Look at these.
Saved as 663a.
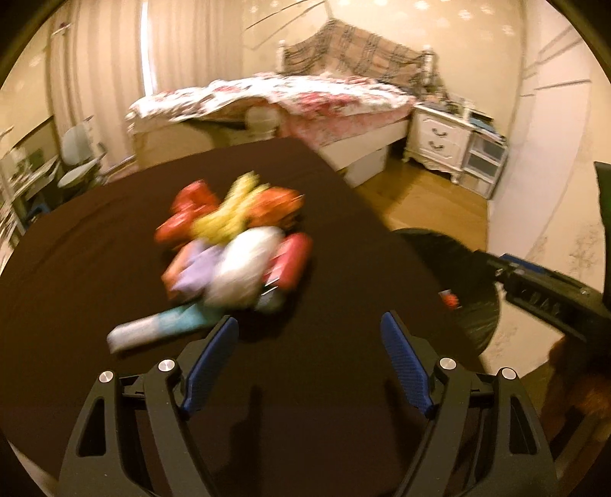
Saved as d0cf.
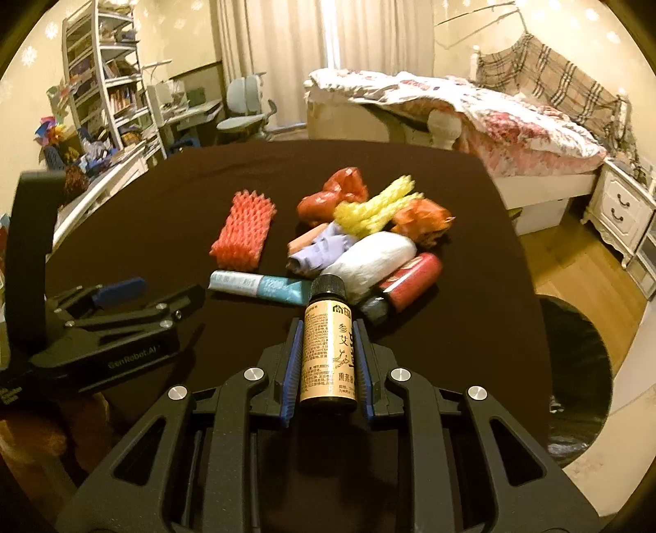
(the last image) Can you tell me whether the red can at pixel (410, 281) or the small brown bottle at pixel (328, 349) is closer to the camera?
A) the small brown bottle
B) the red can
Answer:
A) the small brown bottle
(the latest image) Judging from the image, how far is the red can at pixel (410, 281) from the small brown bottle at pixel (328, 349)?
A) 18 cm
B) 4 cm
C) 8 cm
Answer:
C) 8 cm
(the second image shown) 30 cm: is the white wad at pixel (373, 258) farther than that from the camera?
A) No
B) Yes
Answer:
A) No
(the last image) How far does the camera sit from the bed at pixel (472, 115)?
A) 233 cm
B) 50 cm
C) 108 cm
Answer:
B) 50 cm
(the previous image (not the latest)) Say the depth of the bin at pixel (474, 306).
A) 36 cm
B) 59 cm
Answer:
A) 36 cm
